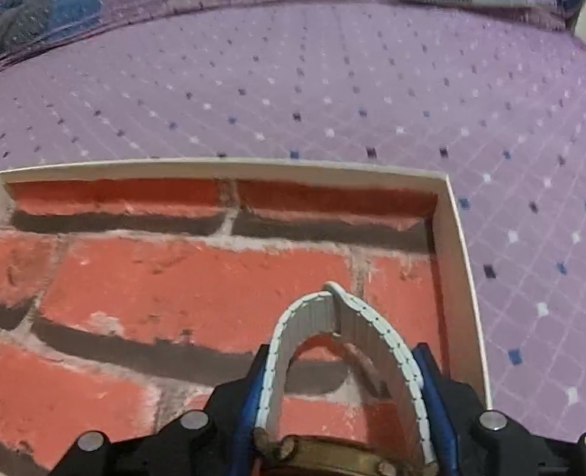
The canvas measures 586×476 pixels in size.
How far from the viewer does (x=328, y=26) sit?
492mm

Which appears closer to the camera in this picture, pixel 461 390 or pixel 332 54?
pixel 461 390

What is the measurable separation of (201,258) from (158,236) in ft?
0.115

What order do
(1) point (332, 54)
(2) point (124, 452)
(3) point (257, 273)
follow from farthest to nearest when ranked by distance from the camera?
(1) point (332, 54) → (3) point (257, 273) → (2) point (124, 452)

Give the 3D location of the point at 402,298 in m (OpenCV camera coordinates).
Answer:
(0.053, 0.029, 0.169)

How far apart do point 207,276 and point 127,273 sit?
1.96 inches

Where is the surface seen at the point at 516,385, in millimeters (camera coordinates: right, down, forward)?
(100, 67, 133)

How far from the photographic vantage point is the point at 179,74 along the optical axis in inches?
15.04

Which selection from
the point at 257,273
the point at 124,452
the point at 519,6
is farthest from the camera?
the point at 519,6

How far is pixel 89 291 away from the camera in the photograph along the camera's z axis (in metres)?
0.182

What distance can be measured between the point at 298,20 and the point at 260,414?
0.588 meters

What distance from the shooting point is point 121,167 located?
0.206 metres

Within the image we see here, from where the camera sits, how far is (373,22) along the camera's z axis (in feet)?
1.646

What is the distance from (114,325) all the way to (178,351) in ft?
0.136

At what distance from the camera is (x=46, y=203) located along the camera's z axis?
0.757 ft

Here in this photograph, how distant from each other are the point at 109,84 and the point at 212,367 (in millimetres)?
402

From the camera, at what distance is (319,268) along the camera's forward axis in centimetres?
18.4

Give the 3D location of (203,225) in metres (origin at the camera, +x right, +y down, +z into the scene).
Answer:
(-0.053, -0.008, 0.209)

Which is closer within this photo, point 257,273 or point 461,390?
point 461,390

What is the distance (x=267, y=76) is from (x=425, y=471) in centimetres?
36.7

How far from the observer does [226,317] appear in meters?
0.169

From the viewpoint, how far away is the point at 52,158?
0.921ft
